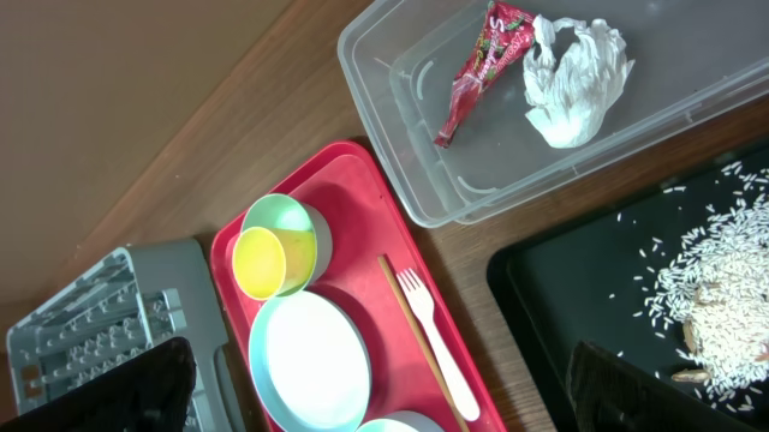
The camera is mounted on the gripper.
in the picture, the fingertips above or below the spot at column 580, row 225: below
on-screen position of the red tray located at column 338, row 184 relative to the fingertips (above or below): above
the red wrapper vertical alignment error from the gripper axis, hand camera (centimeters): 7 up
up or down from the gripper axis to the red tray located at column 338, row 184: down
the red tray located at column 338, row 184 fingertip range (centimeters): 37
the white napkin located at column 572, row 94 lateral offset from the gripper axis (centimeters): 15 right
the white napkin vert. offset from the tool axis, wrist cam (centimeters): 3 up
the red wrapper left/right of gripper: right
